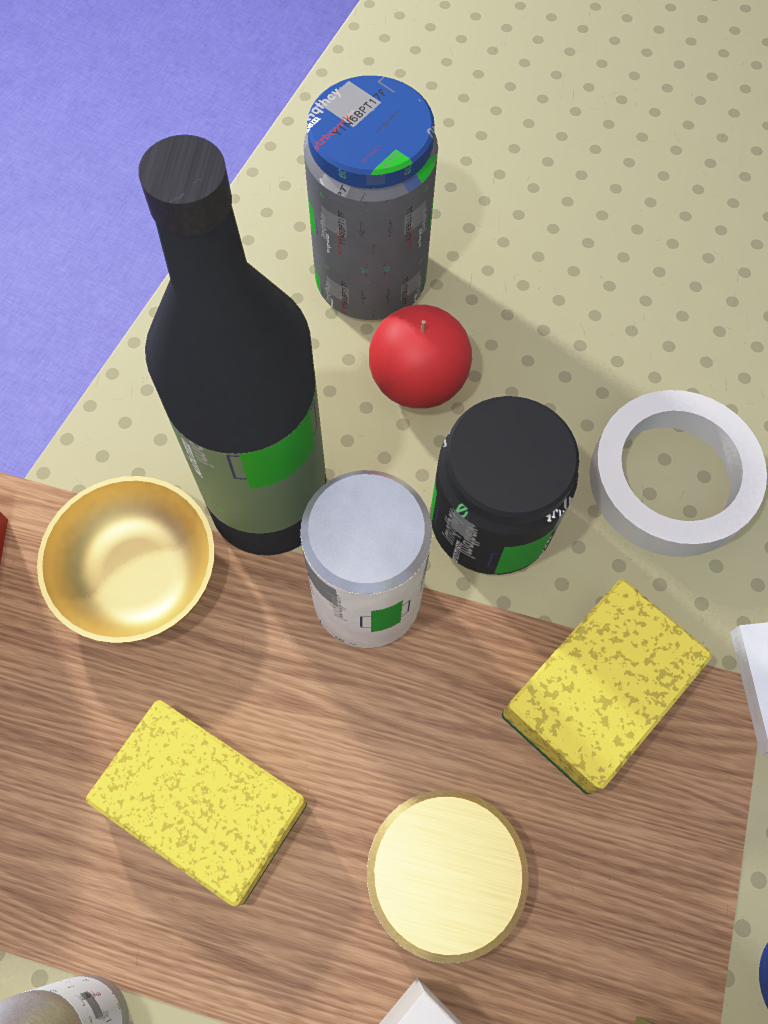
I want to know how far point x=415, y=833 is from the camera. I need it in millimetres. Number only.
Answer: 501
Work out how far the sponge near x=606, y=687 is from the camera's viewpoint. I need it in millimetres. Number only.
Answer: 529
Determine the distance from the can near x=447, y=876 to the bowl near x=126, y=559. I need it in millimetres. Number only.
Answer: 267
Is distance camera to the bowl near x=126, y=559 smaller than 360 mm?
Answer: No.
